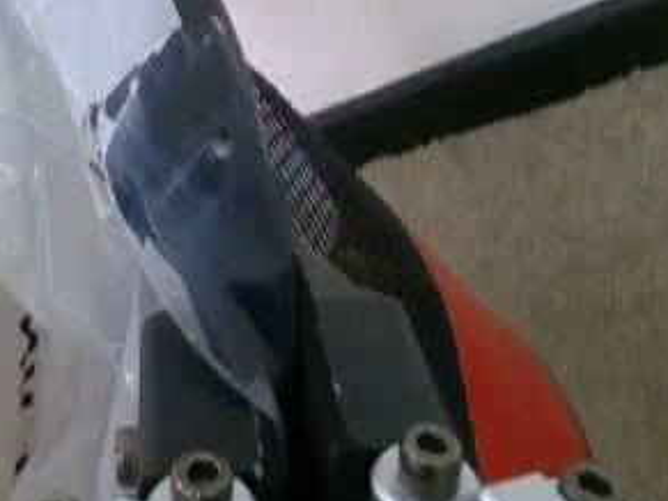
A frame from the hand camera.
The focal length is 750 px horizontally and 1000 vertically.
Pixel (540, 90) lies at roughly 0.53 m from the camera.
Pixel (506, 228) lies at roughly 0.52 m from the camera.
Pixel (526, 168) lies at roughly 0.53 m from the camera.
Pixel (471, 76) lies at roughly 0.52 m from the camera.
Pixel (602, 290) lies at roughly 0.47 m from the camera.
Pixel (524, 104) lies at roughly 0.54 m from the camera.
